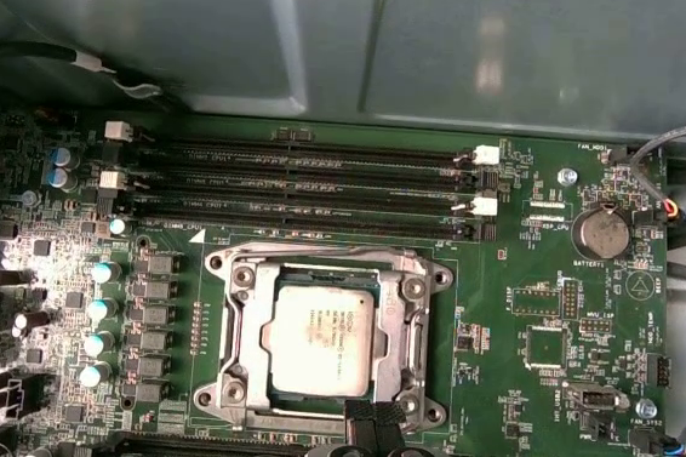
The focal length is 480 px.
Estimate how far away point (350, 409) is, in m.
0.140
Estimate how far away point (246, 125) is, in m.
0.205
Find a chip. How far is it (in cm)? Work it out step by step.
Pixel: (316, 338)
Edge pixels: (263, 337), (370, 344)
Size in pixels = sqrt((370 - 263)^2 + (344 - 337)^2) = 107 px
Physical size: about 4.3 cm
Depth = focal length * physical size / size in pixels = 480 * 4.3 / 107 = 19.3 cm
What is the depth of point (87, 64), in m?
0.164
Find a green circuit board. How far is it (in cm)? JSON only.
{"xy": [537, 318], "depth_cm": 19.9}
